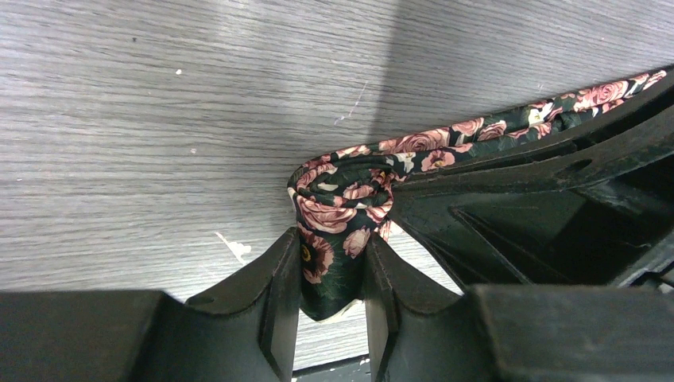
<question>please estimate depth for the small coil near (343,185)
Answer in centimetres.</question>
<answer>~13.2 cm</answer>
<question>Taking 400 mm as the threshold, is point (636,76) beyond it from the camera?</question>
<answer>No</answer>
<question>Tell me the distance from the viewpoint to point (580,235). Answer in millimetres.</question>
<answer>~96 mm</answer>
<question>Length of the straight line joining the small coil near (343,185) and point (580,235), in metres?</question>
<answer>~0.077 m</answer>
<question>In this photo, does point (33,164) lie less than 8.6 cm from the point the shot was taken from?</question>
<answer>No</answer>
